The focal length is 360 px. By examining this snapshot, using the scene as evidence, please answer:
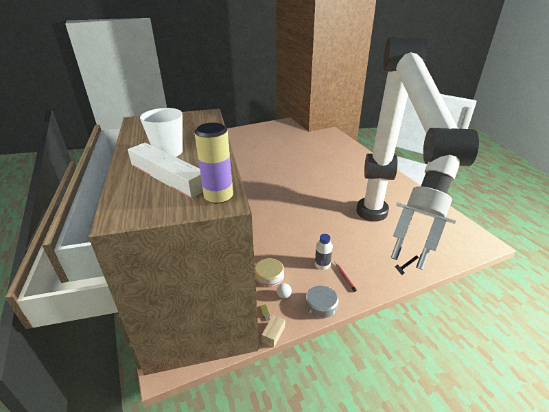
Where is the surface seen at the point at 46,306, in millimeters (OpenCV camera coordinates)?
(-409, 180, 643)

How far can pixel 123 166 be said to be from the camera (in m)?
0.755

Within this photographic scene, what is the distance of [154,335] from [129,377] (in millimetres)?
950

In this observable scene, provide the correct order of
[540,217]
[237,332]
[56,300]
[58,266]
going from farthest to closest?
[540,217] > [237,332] > [56,300] > [58,266]

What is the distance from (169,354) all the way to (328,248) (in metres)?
0.492

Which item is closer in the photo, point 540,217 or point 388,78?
point 388,78

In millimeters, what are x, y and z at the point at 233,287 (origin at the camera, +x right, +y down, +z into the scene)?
(-80, 160, 707)

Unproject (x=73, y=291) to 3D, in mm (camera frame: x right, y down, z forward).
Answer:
(-359, 152, 639)

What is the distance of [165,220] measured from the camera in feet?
1.979

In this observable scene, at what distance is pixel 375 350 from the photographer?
158.3 centimetres

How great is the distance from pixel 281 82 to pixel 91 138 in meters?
1.345

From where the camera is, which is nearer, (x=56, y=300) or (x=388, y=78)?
(x=56, y=300)

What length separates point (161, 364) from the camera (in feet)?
2.599

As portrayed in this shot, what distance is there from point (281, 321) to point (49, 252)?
1.730 feet

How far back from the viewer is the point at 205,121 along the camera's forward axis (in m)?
0.948

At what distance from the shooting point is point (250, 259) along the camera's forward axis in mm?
674

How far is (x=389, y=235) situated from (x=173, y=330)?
757 mm

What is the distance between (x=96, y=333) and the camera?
1.284 meters

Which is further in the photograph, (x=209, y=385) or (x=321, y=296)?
(x=209, y=385)

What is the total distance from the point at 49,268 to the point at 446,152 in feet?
2.874

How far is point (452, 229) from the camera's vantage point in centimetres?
120.8

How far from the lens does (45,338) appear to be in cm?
79.3

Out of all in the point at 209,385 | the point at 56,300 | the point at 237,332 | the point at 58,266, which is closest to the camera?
the point at 58,266
